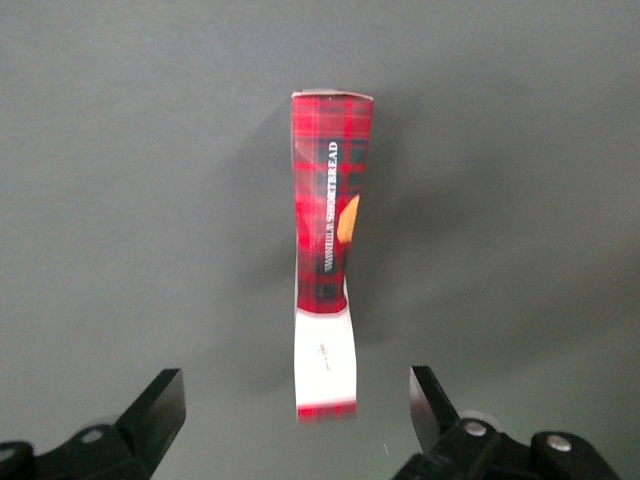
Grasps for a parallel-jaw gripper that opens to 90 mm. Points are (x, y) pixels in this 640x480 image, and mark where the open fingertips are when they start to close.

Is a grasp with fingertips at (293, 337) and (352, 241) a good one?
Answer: No

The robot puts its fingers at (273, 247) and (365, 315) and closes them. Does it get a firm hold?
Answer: Yes

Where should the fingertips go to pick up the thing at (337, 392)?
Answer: [[278, 265], [359, 263]]

